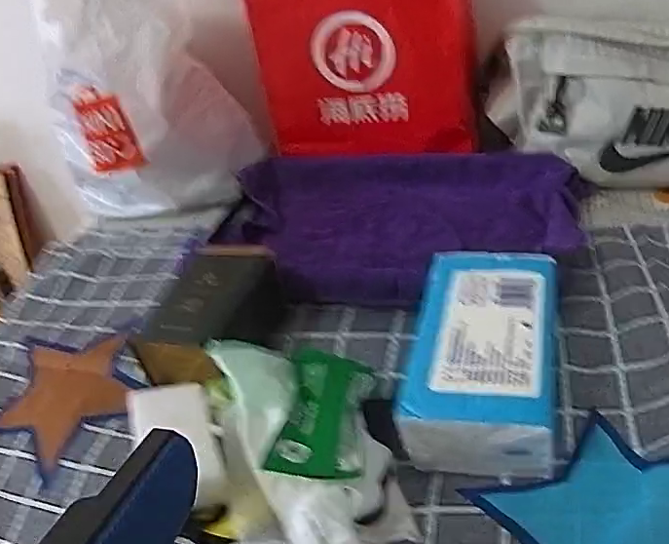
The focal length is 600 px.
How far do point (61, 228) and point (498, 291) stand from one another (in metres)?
0.865

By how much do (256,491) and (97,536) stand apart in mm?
264

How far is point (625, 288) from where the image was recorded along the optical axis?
17.61 inches

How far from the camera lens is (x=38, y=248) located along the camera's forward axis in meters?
1.036

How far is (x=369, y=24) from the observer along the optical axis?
57.1 cm

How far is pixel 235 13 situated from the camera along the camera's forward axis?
71.6 centimetres

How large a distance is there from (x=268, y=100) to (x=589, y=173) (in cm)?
36.3

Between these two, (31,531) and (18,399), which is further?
(18,399)

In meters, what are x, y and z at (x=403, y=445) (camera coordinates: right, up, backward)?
(0.042, -0.111, -0.374)

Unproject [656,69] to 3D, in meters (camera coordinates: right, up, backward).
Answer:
(0.315, 0.206, -0.513)

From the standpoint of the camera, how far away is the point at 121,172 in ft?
2.139

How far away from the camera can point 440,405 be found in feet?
1.088

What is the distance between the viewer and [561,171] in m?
0.548

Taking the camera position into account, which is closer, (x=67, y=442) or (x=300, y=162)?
(x=67, y=442)

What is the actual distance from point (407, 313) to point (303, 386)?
5.60 inches

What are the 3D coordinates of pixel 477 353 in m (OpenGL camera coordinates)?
(0.086, -0.050, -0.356)

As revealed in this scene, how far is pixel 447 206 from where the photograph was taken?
599mm

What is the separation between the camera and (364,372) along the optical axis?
0.395 meters

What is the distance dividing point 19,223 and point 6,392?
0.575m

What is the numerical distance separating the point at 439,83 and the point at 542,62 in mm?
110

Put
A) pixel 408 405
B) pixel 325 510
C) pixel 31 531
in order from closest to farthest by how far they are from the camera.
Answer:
pixel 325 510
pixel 408 405
pixel 31 531

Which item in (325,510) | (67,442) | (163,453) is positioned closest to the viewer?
(163,453)
